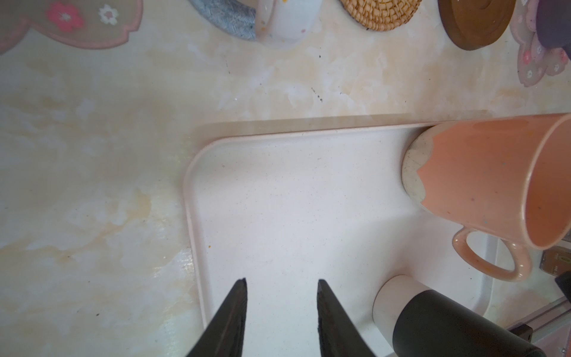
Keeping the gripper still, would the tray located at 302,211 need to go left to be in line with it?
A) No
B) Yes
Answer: B
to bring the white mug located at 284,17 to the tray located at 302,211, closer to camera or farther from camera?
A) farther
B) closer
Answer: A
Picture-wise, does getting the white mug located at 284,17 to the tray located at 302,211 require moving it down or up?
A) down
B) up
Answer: A
